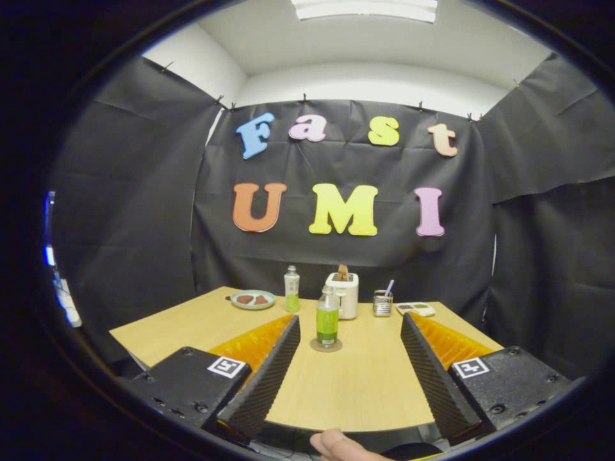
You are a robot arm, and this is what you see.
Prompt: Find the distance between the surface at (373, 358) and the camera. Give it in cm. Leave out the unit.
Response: 42.1

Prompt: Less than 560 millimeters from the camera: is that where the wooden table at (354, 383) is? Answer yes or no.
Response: yes

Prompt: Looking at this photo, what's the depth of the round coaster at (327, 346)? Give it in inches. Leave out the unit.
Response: 20.2

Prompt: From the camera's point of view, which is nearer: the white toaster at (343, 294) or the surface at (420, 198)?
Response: white toaster at (343, 294)

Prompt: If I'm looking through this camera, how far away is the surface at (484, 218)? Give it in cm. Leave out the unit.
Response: 83.6

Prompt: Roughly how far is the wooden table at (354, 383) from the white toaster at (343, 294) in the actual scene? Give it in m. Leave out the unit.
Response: 0.417

